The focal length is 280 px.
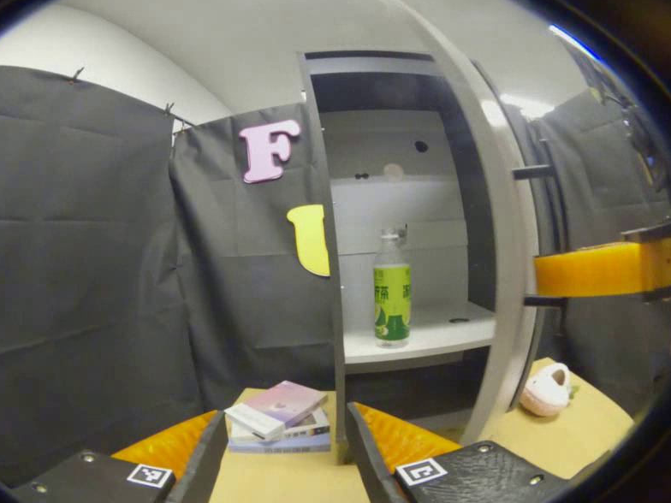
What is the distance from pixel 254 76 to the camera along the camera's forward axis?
2333 mm

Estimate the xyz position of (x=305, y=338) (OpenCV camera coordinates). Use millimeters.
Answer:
(-106, 384, 1013)

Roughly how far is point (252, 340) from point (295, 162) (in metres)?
0.867

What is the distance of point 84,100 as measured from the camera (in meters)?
0.534

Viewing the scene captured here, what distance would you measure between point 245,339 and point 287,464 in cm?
65.1

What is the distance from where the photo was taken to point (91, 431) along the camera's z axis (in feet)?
1.325

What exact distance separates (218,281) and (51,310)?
669 mm

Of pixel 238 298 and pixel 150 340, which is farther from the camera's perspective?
pixel 238 298

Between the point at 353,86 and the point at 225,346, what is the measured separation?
44.40 inches

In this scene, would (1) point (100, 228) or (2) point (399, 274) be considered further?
(1) point (100, 228)

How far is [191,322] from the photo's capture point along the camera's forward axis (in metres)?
1.007

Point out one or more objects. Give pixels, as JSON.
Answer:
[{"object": "grey cabinet", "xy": [335, 216]}, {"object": "pale plush toy", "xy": [544, 389]}, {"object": "door", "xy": [501, 212]}, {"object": "clear bottle", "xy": [392, 289]}]

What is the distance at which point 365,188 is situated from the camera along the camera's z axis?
0.704 meters

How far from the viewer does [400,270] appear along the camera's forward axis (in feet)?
1.492

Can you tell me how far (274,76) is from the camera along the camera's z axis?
7.844ft

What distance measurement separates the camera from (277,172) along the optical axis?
1117 millimetres

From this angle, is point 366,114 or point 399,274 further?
point 366,114

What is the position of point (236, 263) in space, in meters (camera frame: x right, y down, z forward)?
(-0.391, 0.055, 1.035)
